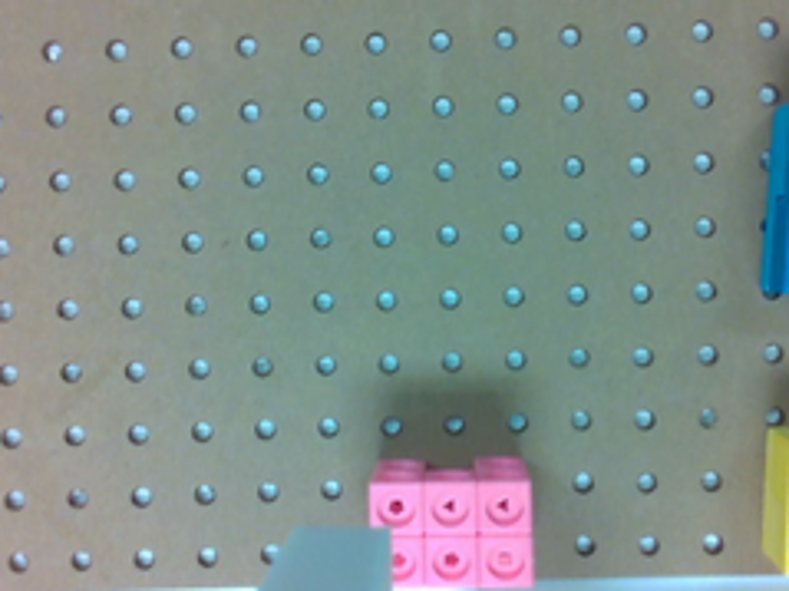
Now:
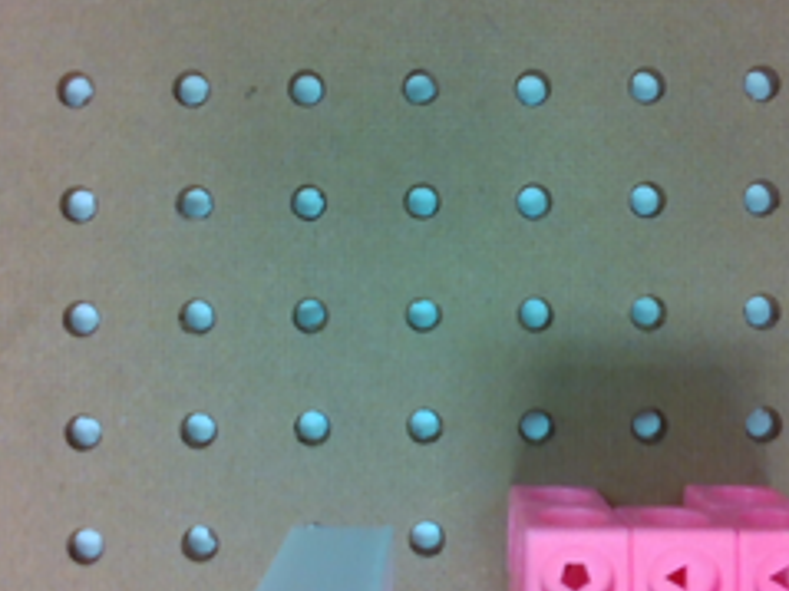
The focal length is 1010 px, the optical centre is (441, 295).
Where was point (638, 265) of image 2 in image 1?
[446, 335]
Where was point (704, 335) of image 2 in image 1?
[484, 373]
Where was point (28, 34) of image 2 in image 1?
[100, 214]
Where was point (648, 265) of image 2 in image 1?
[452, 335]
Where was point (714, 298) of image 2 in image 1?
[489, 353]
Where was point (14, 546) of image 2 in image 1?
[101, 498]
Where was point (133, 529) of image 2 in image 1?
[167, 488]
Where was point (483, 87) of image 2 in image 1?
[357, 237]
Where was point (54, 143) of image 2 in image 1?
[117, 275]
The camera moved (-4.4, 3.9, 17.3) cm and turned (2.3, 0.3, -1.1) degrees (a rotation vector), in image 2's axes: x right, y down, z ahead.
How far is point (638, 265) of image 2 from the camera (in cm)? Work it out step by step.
Same point in image 1: (446, 335)
Lens distortion: small
With the camera's turn undone = (446, 335) rotated by (-2.3, -0.3, 1.1) degrees = (440, 376)
Parallax in x = 440 - 638 = -198 px
Pixels from centre = 440 - 441 = -1 px
Depth = (focal length * move right - pixels from centre * move ahead) / parallax = (1010 * (-4.4) - (-1) * 17.3) / (-198) = (-4444 - (-17.3)) / (-198) = -4426.7 / (-198) = 22.4 cm
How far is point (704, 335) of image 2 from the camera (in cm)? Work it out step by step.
Same point in image 1: (484, 373)
Lens distortion: small
With the camera's turn undone = (484, 373) rotated by (-2.3, -0.3, 1.1) degrees = (477, 415)
Parallax in x = 477 - 704 = -227 px
Pixels from centre = 477 - 441 = 36 px
Depth = (focal length * move right - pixels from centre * move ahead) / parallax = (1010 * (-4.4) - 36 * 17.3) / (-227) = (-4444 - 622.8) / (-227) = -5066.8 / (-227) = 22.3 cm
